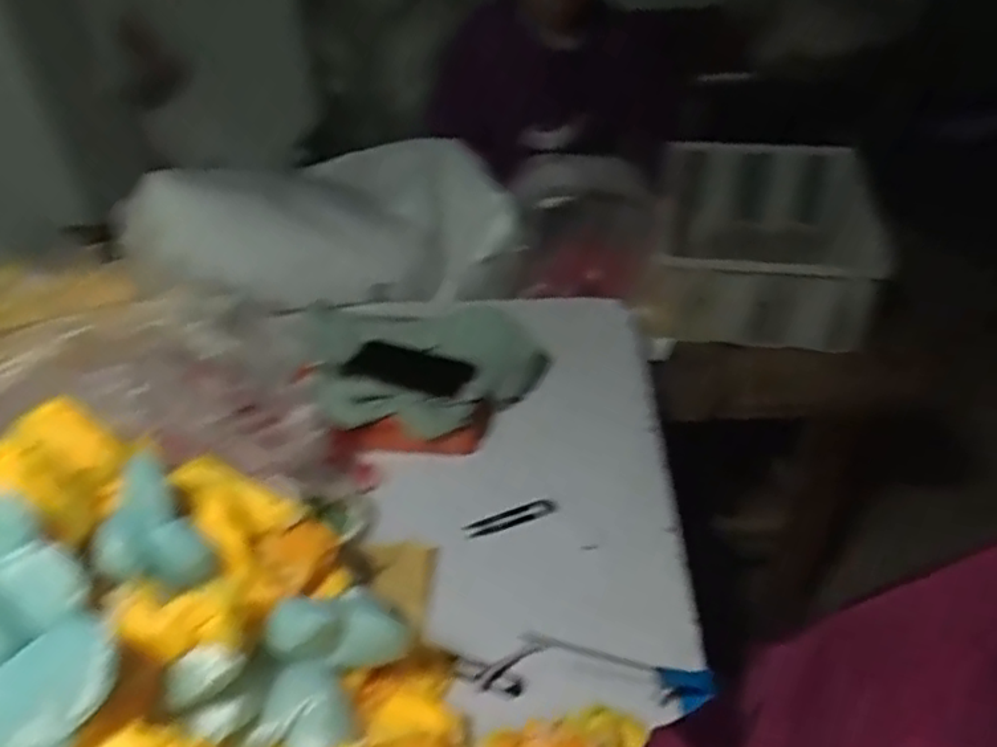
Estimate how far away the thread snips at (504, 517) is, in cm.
86.2
